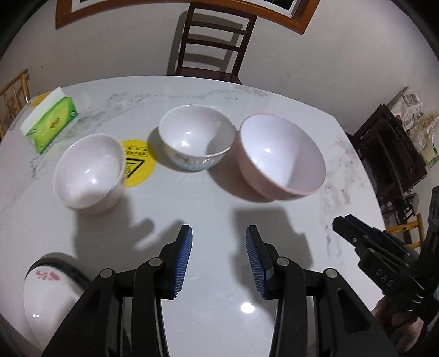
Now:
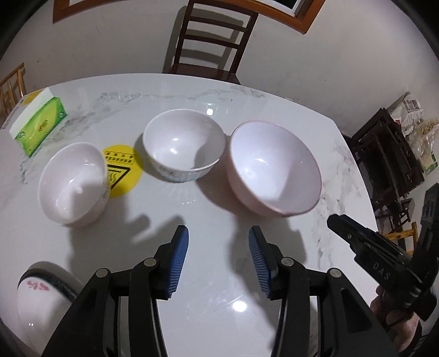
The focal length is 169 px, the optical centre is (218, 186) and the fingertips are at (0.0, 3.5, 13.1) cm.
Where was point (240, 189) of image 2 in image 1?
[251, 174]
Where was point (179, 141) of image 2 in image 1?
[190, 134]
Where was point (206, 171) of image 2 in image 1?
[218, 158]
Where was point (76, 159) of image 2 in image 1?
[94, 149]
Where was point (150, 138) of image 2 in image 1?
[165, 130]
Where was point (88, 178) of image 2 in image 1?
[105, 167]
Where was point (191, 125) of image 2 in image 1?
[202, 119]
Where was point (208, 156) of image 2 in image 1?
[219, 147]
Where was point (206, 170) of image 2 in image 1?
[218, 158]
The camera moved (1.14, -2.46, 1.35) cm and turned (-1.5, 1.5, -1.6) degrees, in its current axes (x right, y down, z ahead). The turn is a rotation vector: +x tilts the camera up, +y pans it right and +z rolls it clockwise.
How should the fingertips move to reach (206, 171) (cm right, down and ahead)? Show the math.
In image 1: (218, 158)
Lens distortion: small
Corrected for the turn = (218, 158) rotated by (1.5, -1.5, 1.6) degrees = (214, 153)
Parallax in y = 153 − 171 = -18 px
Pixels from centre = 153 − 186 = -33 px
Depth = (focal length × move down − pixels from centre × move ahead) / parallax = (169 × (-2.46) − (-33) × 1.35) / (-18) = (-415.74 − (-44.55)) / (-18) = -371.19 / (-18) = 20.6 cm
Right of the camera = (x − centre x) × depth / focal length = (206 − 218) × 20.6 / 169 = -1.5 cm
Down from the camera = (y − centre y) × depth / focal length = (171 − 186) × 20.6 / 169 = -1.8 cm
Offset = (right, down, depth) − fingertips = (-1.5, -1.8, 20.6) − (0.0, 3.5, 13.1) = (-1.5, -5.3, 7.5) cm
Would closing now pinch that exact spot? no
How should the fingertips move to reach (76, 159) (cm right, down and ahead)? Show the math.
In image 1: (94, 149)
Lens distortion: too large to triangulate
Depth by eye ≈ 17.5 cm
Right of the camera ≈ -20.2 cm
Down from the camera ≈ -3.9 cm
Offset = (right, down, depth) − fingertips = (-20.2, -3.9, 17.5) − (0.0, 3.5, 13.1) = (-20.2, -7.4, 4.4) cm
Would closing now pinch that exact spot? no
